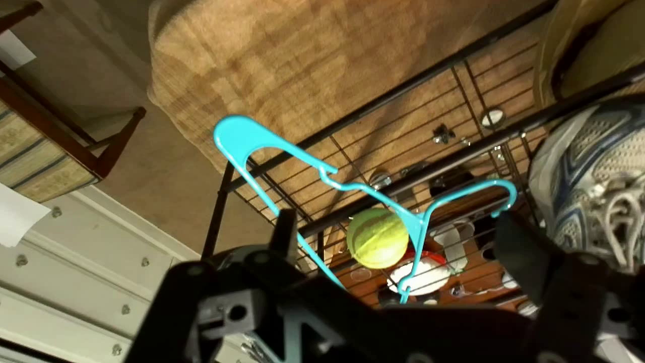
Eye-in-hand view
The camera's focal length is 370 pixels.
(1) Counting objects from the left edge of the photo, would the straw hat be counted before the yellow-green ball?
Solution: no
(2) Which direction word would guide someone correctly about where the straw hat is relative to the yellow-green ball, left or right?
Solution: right
